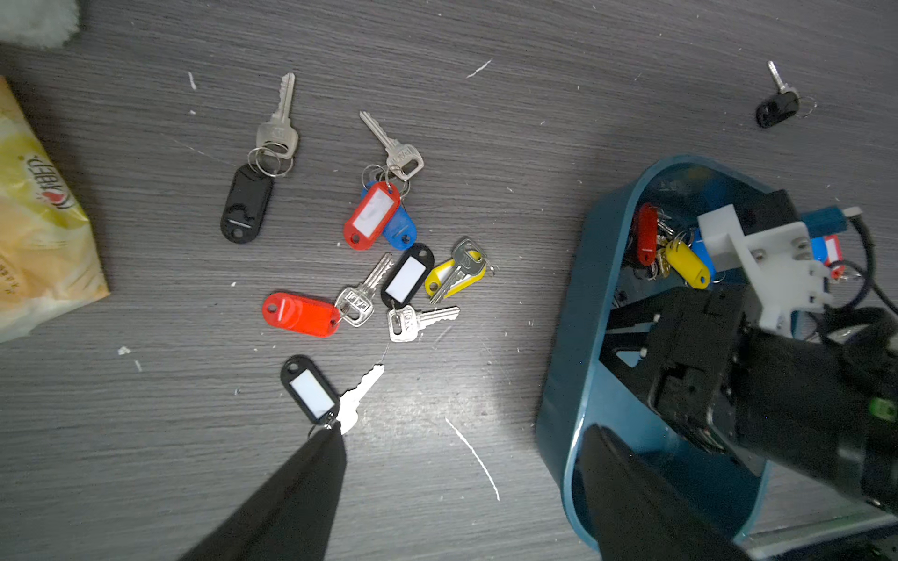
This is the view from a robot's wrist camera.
In standard pixel coordinates, does the black tag at (250, 185) have a smaller x-coordinate than the yellow tag at (441, 271)?

yes

Would a gripper entering from the left border of the photo reach the black tag at (250, 185) sooner than one entering from the right border?

yes

If the items were listed from top to bottom as they appear in the image, would the black tag at (250, 185) come before the yellow tag at (441, 271)?

yes

Would moving the gripper right in the camera's view bring it closer to the red-tagged key at (375, 211)?

no

Counting everything to the gripper's right as seen by the camera, is the red-tagged key at (375, 211) one of the things counted?

no

